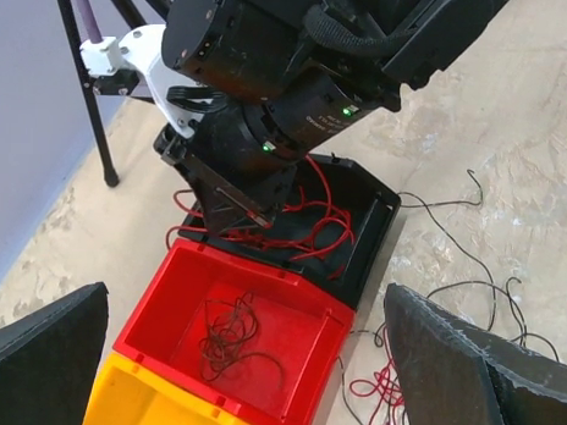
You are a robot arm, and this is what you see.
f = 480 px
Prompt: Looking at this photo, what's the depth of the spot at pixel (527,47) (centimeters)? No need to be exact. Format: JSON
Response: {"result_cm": 54}

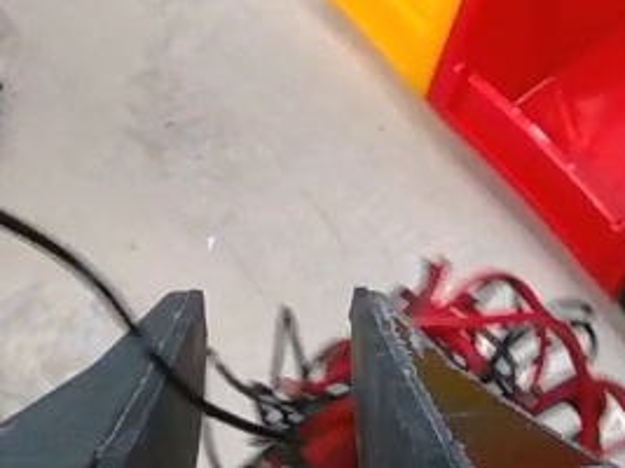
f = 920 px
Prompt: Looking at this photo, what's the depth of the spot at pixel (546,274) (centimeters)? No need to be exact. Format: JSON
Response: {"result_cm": 37}

